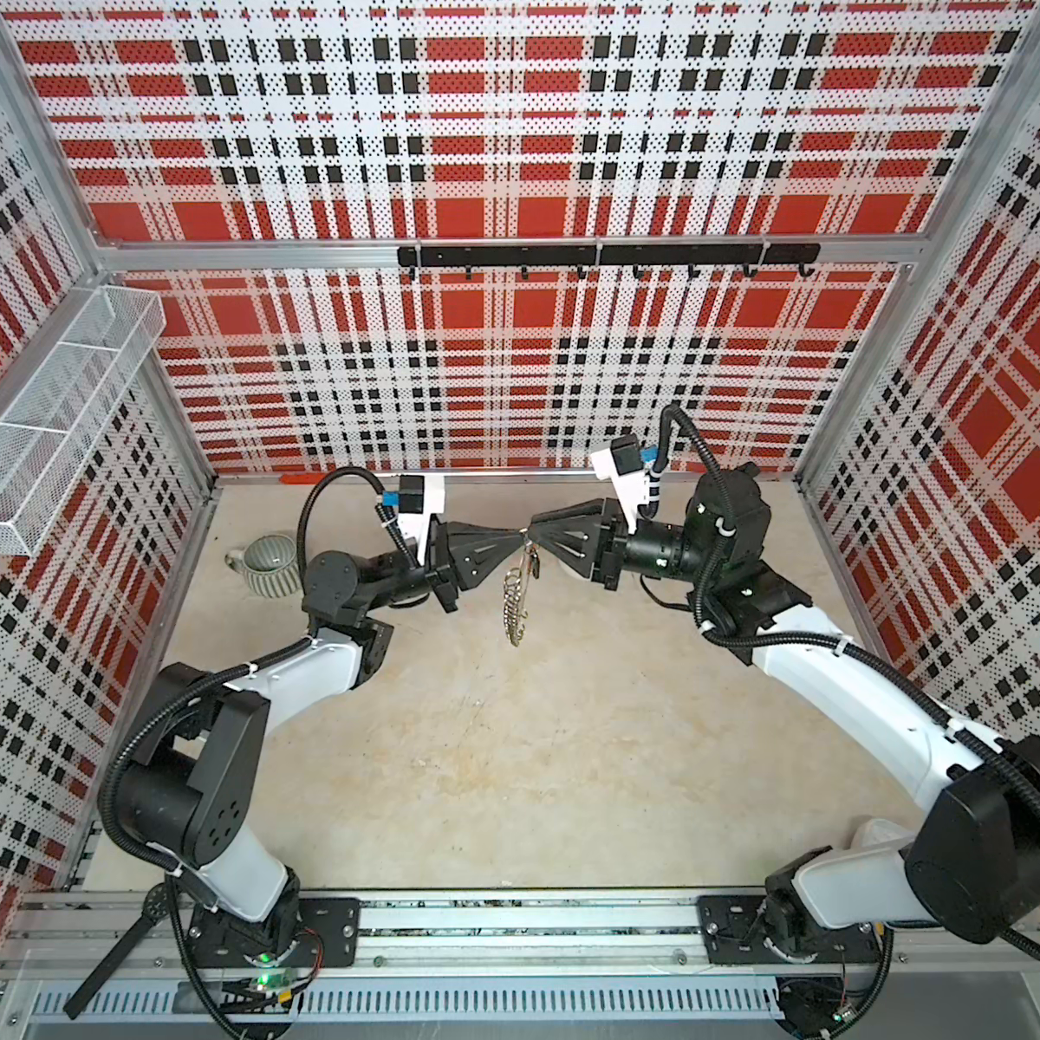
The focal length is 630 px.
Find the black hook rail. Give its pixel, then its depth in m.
(523, 259), 0.910 m
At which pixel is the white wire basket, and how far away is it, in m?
(116, 334), 0.919 m
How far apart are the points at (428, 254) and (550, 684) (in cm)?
65.6
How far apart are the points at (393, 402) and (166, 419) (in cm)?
39.9
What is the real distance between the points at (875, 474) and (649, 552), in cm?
67.6
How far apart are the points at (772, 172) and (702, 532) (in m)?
0.582
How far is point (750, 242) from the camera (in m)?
0.912
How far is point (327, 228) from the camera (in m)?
0.915
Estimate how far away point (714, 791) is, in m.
0.860
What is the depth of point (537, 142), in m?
0.826
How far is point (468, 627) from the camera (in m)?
1.030
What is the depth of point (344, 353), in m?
1.091
